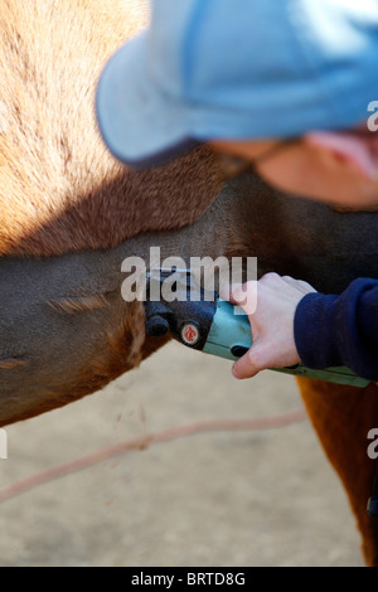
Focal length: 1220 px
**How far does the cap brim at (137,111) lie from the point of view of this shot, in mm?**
988 millimetres or so.

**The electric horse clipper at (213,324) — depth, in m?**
1.289 metres, roughly.

